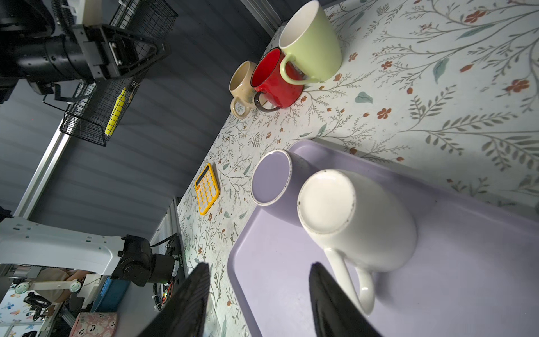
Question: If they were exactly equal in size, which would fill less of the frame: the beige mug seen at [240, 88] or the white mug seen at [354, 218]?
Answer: the beige mug

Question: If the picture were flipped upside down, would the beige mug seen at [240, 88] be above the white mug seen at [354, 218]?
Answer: no

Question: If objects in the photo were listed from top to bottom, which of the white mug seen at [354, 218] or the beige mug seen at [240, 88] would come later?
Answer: the white mug

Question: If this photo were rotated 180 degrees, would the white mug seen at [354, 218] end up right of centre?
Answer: no

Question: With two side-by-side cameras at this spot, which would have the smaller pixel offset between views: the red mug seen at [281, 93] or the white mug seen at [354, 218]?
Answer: the red mug

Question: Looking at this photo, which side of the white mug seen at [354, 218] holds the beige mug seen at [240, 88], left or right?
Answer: left

